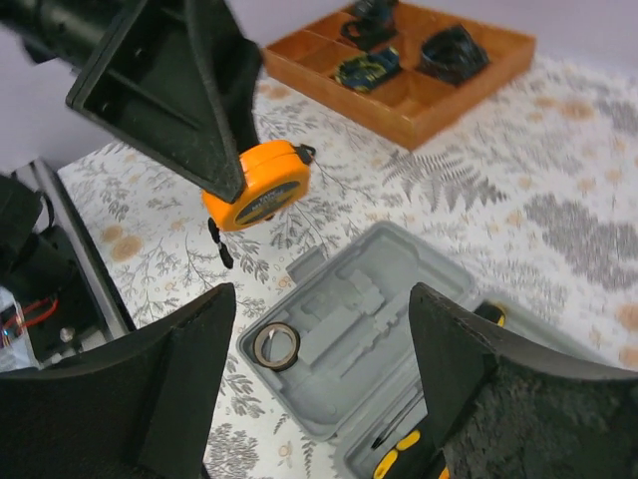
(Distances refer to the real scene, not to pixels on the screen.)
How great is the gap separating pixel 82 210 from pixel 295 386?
40.9cm

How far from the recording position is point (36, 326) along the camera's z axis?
1.347ft

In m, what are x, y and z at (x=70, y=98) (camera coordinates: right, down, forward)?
(-0.112, -0.064, 0.171)

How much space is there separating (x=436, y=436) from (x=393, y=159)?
0.43m

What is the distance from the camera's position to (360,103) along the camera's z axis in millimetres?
531

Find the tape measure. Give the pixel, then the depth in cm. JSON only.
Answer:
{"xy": [256, 199], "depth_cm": 19.1}

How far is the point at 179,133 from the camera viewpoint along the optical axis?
18.2cm

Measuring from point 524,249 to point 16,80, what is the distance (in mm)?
715

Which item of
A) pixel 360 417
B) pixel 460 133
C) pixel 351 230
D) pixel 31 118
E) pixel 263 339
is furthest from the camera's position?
pixel 31 118

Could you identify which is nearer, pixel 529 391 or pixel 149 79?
pixel 529 391

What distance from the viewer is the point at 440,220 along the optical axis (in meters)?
0.43

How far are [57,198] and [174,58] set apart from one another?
19.12 inches

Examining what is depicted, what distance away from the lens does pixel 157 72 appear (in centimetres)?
18.5

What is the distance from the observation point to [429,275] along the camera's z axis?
38.1 centimetres

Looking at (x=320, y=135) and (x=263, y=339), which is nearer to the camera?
(x=263, y=339)

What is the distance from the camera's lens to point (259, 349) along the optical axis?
346 mm

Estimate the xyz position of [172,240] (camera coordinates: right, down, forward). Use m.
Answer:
(-0.181, -0.004, 0.473)

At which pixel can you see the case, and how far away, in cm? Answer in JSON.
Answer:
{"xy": [400, 270], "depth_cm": 39.1}

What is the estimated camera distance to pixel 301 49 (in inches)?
27.09
